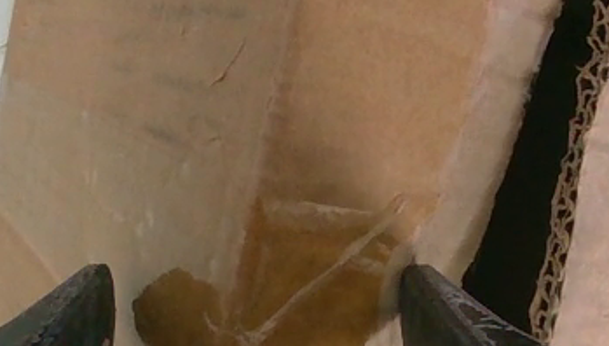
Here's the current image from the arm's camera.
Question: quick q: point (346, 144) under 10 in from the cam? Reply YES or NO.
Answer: YES

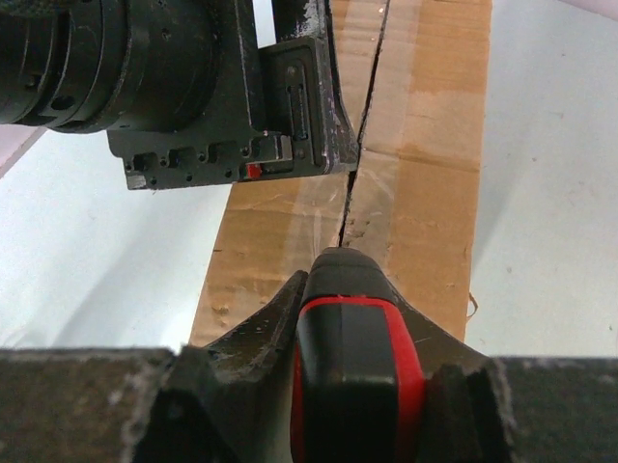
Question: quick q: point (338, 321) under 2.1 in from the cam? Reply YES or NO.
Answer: NO

